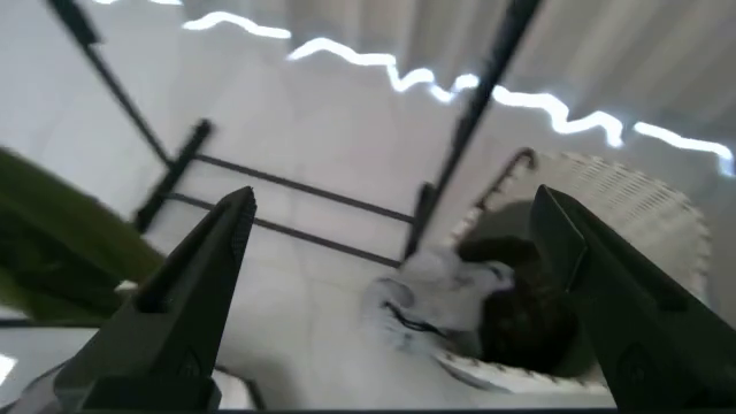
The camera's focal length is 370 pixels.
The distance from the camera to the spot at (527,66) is 1.185 metres.
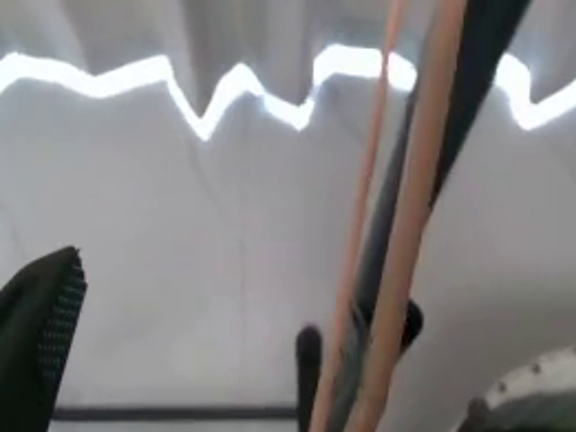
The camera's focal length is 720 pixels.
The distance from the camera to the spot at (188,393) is 1.050 metres.
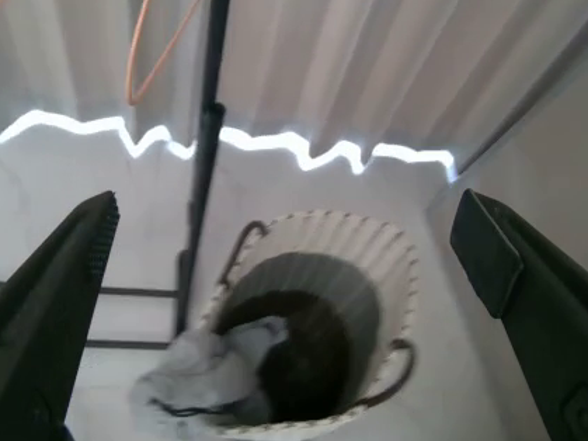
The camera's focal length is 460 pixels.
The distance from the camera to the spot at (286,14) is 1.180 metres.
